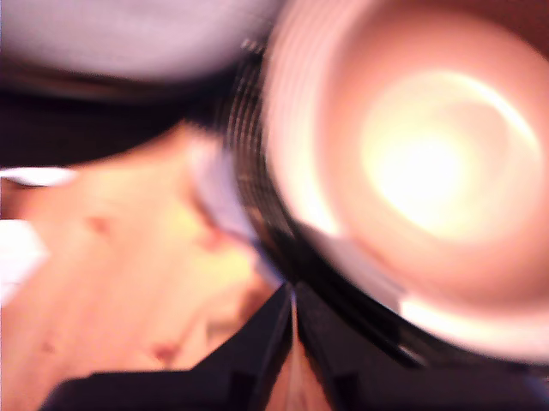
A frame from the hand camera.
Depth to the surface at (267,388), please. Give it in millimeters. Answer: 85
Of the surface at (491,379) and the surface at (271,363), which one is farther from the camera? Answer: surface at (271,363)
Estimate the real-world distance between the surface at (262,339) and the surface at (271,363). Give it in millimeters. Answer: 6
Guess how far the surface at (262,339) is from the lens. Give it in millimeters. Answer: 92
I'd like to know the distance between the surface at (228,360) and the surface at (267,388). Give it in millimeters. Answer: 11
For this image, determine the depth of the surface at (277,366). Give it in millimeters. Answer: 98
